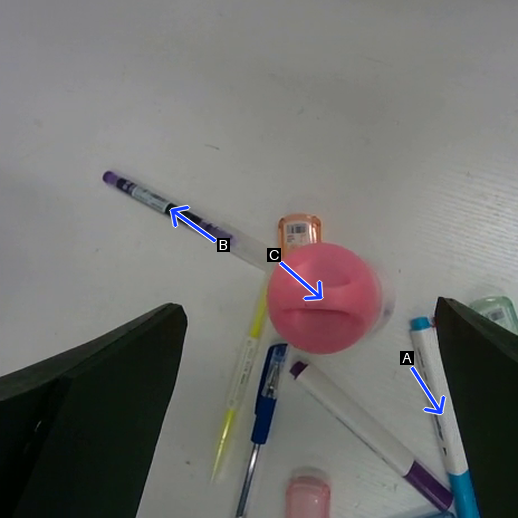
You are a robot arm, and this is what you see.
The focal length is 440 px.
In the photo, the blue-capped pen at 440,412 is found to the right of the gripper.
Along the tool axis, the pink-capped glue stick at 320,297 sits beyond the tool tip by 6 mm.
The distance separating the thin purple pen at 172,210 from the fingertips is 188 mm.
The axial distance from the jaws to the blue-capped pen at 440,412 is 13 mm.
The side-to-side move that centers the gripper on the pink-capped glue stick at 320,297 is 4 mm right.
